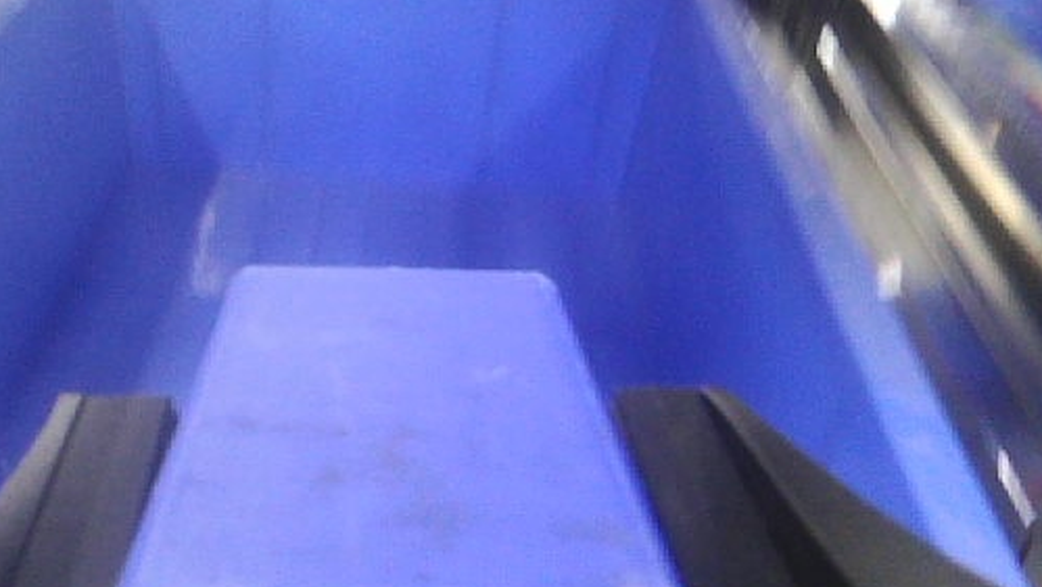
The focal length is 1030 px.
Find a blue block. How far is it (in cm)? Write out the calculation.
Position in the image: (393, 487)
Endpoints: (157, 491), (640, 491)
Apparent size = 640 - 157 = 483 px
Real size ~ 3.9 cm
Distance = focal length * real size / apparent size = 1030 * 3.9 / 483 = 8.3 cm
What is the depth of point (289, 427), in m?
0.091
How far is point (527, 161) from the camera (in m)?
0.648
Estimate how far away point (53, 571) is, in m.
0.085
